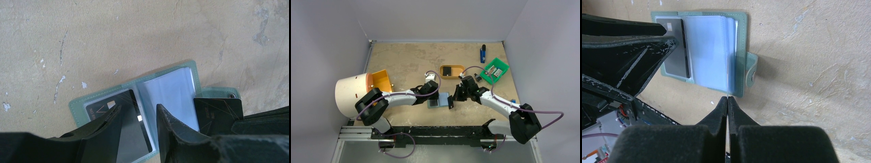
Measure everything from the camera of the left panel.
The fingertips would come level with the black card seen at (218,114) after a forward move of 0.8 cm.
Relative to the jaws, the side-to-side position of the black card seen at (218,114) is 9.3 cm to the right.
